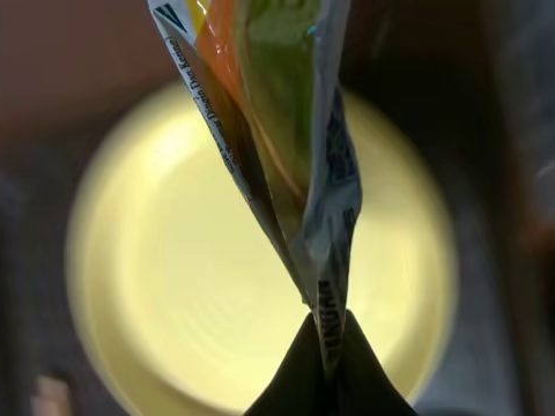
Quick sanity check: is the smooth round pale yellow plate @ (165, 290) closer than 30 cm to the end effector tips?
Yes.
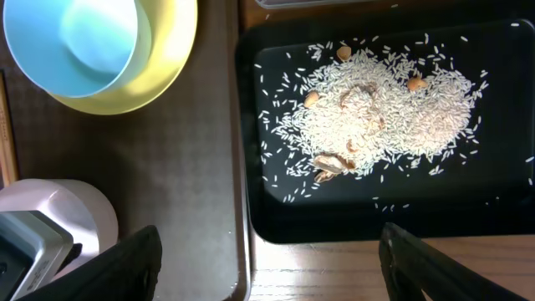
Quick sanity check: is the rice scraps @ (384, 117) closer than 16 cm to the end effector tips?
No.
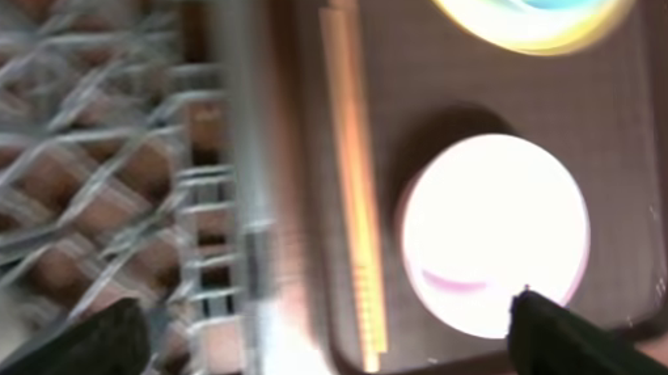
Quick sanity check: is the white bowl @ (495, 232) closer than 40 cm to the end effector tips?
Yes.
